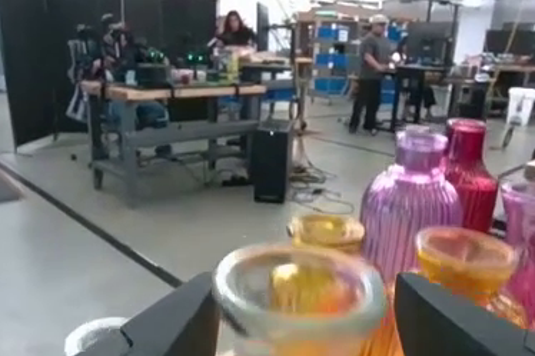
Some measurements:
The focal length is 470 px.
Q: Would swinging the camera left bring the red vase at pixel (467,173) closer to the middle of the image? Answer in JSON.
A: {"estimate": "no"}
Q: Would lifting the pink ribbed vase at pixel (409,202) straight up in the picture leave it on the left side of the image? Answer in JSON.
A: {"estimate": "no"}
